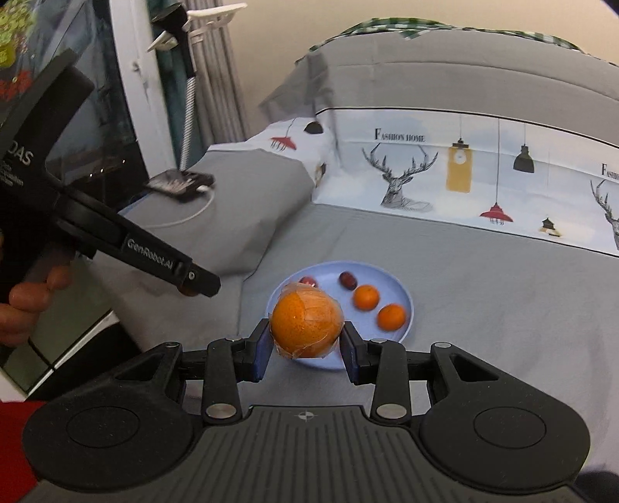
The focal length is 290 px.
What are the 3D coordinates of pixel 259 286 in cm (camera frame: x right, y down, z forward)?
(-8.1, 4.3, 47.2)

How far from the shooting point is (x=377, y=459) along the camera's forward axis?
0.043 meters

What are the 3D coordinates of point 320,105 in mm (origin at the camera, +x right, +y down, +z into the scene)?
(35, -428, 721)

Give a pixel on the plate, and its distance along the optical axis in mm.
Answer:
(406,305), 369 mm

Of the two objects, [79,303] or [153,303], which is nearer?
[153,303]

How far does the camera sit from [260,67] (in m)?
0.940

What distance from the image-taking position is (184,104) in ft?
2.732

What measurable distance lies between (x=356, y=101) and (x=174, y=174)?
0.476 meters

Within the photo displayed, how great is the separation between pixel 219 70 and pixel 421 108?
2.514 feet

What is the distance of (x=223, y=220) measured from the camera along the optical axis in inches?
16.98

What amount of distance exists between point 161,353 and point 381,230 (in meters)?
0.530

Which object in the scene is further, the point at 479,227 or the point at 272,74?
the point at 272,74

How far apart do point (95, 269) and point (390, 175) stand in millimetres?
657

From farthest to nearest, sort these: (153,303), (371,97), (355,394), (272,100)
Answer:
(272,100) > (371,97) > (153,303) > (355,394)

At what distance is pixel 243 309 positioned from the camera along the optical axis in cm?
42.7

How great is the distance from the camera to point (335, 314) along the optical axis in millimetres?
135

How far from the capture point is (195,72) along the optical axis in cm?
69.7

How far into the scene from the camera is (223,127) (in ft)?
3.226
